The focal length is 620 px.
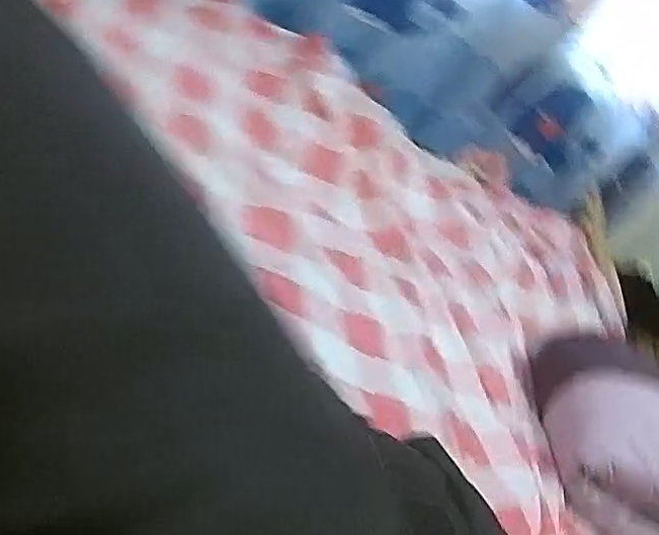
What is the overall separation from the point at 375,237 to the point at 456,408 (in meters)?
0.29

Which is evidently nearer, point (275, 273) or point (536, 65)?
point (275, 273)

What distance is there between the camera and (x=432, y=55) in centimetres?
134.4

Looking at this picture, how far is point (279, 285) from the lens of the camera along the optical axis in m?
0.59

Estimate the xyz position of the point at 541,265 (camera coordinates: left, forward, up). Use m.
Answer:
(-0.429, 1.223, 0.008)

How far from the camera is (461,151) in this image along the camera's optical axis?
154.3 centimetres

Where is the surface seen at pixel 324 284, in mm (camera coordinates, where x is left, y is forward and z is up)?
(5, 646, -17)

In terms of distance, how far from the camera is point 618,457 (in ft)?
2.30

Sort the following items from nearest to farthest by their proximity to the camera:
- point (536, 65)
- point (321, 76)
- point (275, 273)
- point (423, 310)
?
point (275, 273) < point (423, 310) < point (321, 76) < point (536, 65)

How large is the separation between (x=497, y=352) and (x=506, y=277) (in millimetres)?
265

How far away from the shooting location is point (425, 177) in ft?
3.66

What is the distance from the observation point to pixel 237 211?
0.65 meters

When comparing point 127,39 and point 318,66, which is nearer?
point 127,39

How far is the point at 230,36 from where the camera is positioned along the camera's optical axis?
956 mm

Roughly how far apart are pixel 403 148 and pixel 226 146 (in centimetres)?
43.4

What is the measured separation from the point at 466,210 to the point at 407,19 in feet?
1.48

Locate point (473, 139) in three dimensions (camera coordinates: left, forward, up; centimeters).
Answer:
(-36.3, 152.3, 31.8)

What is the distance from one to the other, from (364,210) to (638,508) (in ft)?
1.80

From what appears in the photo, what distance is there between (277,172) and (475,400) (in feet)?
1.21

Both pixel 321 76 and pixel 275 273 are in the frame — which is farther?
pixel 321 76

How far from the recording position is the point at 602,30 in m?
1.37

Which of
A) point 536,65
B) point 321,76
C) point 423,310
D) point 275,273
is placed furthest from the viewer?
point 536,65

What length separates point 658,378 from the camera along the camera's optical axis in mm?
812
